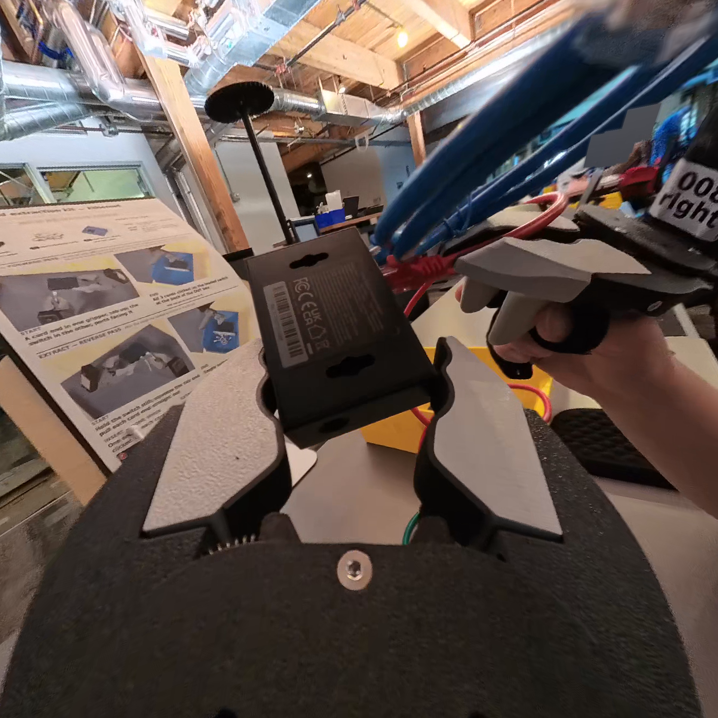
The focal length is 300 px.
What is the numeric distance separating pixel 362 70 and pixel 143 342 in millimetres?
5931

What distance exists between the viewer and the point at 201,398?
90mm

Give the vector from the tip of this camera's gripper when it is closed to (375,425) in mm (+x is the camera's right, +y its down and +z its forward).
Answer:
(29, 122, 369)

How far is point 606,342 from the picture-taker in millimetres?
181

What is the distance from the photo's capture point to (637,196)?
333.3cm

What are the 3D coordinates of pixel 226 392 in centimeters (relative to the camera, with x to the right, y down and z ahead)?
(-4.1, 1.0, 9.2)

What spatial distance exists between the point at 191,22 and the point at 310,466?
11.609ft

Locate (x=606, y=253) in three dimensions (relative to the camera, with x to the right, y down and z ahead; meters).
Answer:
(0.116, -0.049, 0.142)

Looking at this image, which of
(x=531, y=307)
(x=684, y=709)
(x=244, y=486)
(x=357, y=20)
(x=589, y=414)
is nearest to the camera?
(x=684, y=709)

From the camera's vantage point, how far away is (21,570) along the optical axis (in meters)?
1.54

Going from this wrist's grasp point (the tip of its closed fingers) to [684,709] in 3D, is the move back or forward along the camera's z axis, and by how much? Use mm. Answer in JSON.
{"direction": "back", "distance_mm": 104}

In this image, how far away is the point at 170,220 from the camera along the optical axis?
51.2 cm

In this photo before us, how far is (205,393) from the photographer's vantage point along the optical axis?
92 millimetres

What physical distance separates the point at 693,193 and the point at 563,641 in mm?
233

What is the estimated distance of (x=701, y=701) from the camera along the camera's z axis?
0.21 m

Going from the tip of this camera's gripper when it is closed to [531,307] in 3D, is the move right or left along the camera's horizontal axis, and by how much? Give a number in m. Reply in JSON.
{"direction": "right", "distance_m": 0.086}

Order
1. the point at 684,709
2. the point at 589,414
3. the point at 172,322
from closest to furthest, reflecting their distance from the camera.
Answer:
the point at 684,709 < the point at 172,322 < the point at 589,414

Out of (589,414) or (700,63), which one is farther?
(589,414)

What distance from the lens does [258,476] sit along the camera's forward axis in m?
0.07

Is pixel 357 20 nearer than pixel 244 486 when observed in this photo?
No

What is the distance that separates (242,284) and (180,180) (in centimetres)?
482.5

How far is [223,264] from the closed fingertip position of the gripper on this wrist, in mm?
451

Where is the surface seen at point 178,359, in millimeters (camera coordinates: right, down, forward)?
(-246, 1, 411)

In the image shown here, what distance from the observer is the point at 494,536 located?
60 millimetres

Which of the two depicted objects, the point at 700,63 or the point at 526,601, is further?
the point at 700,63

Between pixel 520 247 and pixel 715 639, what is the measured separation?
0.36 metres

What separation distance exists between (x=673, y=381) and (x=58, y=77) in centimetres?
399.6
